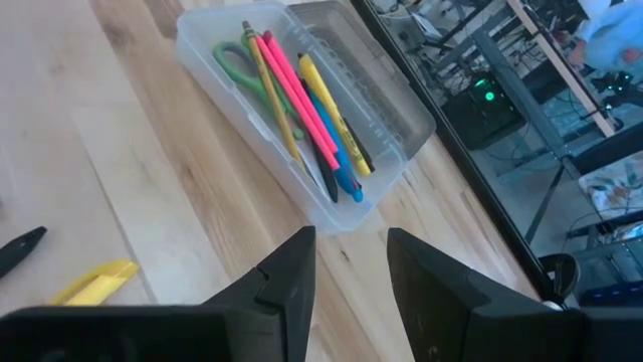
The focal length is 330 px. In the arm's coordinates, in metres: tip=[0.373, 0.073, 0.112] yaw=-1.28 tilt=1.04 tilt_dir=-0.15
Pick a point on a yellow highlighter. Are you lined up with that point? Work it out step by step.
Yellow highlighter: at (308, 69)
Spot straight below the gripper: (214, 302)
Gap right in the image ≈ 0.049 m
Gap up in the image ≈ 0.221 m
Image right, in the arm's axes = (cos(yaw), sin(yaw)) = (cos(-1.28), sin(-1.28)) = (0.287, -0.958)
Image up, in the arm's axes = (-sin(yaw), cos(yaw)) = (0.958, 0.287)
Move = gap right × image right + gap up × image up = 0.049 × (0.287, -0.958) + 0.221 × (0.958, 0.287) = (0.226, 0.016) m
Goal = tip + move = (0.373, 0.073) + (0.226, 0.016) = (0.599, 0.089) m
Distance to move = √(0.226² + 0.016²) = 0.227 m
Lined up (within 0.02 m)? 0.227 ≥ 0.02, so no
